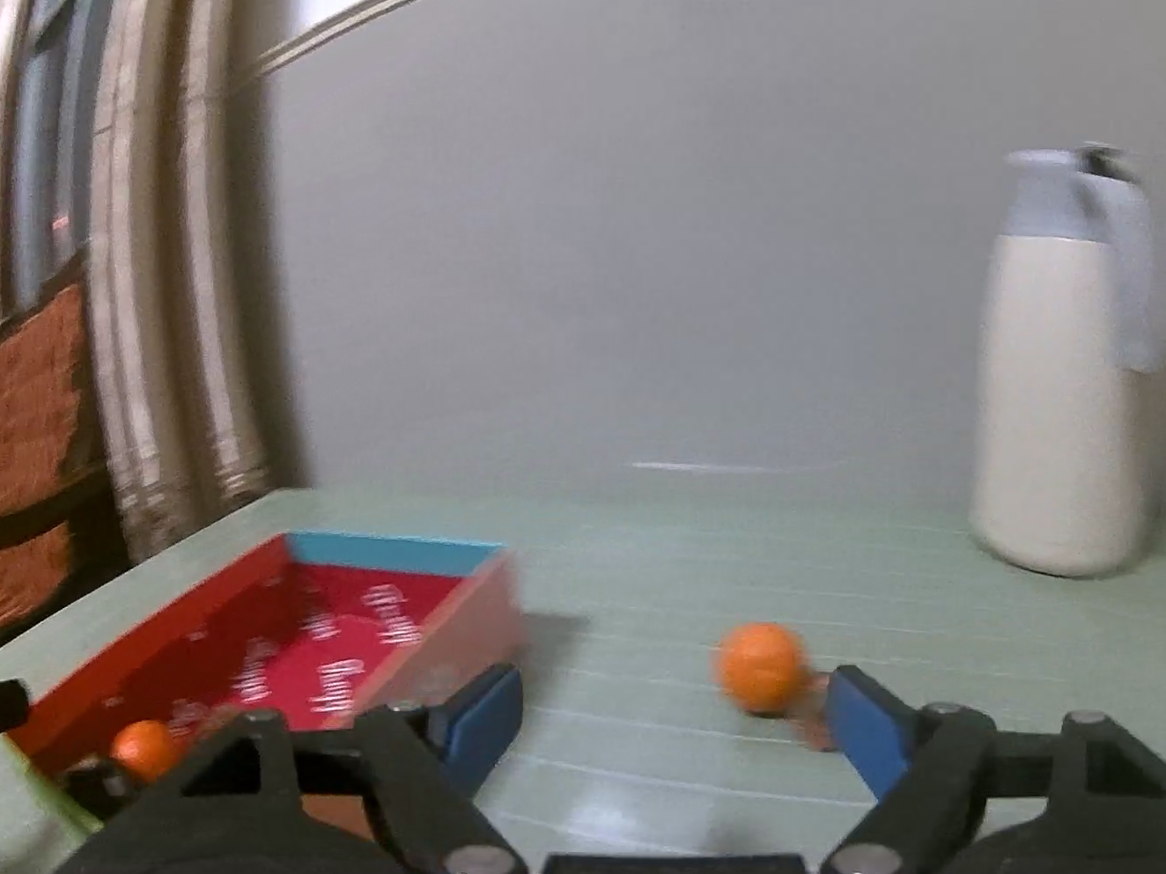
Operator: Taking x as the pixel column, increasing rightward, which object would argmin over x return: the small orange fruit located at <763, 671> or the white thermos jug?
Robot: the small orange fruit
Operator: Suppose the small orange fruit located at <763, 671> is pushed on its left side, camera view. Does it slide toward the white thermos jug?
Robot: yes
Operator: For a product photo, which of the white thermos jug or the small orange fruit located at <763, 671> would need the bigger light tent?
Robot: the white thermos jug
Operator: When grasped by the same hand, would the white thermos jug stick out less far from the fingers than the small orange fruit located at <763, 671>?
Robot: no
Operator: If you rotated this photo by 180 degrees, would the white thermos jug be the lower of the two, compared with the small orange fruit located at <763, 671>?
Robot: yes
